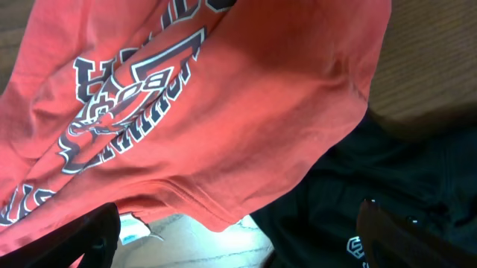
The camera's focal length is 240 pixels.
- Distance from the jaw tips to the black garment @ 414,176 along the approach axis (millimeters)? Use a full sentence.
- The fingertips would come level with the black garment @ 414,176 after a forward move of 122 mm.
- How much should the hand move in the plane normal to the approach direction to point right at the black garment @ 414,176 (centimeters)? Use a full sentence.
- The sideways and vertical offset from the gripper's axis to the black garment @ 414,176 is 17 cm right and 6 cm down.
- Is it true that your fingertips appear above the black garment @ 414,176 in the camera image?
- No.
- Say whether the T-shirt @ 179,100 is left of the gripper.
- Yes
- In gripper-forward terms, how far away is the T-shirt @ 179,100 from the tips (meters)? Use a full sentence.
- Ignoring sideways offset, the T-shirt @ 179,100 is ahead of the fingertips along the tool axis by 0.13 m.
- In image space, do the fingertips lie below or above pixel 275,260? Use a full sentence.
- In the photo, the fingertips are above pixel 275,260.
